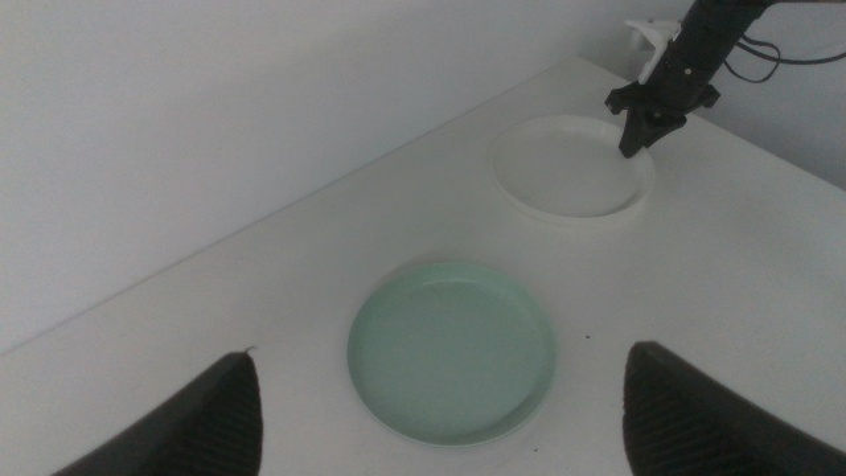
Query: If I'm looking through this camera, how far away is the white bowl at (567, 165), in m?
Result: 0.713 m
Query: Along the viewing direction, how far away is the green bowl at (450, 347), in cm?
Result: 55.4 cm
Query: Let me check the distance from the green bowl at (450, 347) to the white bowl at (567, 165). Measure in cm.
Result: 28.6 cm
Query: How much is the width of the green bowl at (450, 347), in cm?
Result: 18.7 cm
